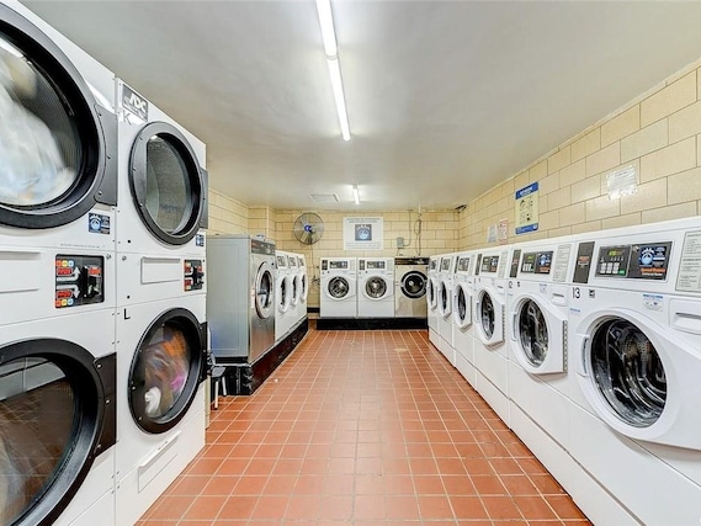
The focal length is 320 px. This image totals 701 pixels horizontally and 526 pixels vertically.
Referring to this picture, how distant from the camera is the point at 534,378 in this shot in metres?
1.89

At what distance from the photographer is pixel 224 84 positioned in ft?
7.00

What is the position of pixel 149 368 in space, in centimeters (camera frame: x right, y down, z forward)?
(-97, 51, 161)

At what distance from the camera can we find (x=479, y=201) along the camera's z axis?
544 cm

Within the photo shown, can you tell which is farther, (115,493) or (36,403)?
(115,493)

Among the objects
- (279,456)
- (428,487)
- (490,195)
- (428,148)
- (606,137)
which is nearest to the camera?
(428,487)

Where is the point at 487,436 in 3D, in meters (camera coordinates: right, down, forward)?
(0.93, 1.18, 2.16)

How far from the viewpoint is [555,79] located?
1977mm

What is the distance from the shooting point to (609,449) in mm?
1295

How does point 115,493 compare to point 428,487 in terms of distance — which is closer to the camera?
point 115,493

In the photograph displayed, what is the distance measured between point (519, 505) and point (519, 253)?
142 centimetres

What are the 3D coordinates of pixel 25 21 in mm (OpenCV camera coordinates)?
(-943, -702, 976)

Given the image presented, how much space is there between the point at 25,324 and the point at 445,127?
2.82 metres

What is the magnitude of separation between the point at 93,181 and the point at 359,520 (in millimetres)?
1788

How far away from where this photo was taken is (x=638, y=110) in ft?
7.18

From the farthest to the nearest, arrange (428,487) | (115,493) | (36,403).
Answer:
(428,487), (115,493), (36,403)

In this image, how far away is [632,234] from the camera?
1.23 meters

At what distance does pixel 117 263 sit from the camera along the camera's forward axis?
1.34m

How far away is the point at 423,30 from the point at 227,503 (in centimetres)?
254

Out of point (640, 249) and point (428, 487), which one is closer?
point (640, 249)

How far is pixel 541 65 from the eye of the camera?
185cm

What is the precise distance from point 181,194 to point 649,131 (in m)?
3.04

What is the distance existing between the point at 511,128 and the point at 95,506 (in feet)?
11.4
